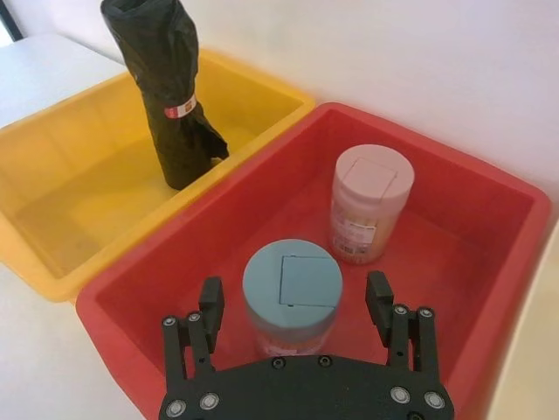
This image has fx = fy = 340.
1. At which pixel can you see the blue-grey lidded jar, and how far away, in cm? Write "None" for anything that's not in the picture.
column 292, row 294, 16.3 centimetres
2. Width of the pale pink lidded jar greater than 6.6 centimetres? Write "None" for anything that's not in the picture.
no
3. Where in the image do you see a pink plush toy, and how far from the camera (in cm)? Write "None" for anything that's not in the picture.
None
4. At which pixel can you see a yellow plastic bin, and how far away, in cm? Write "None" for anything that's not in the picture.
column 79, row 174, 33.4 centimetres
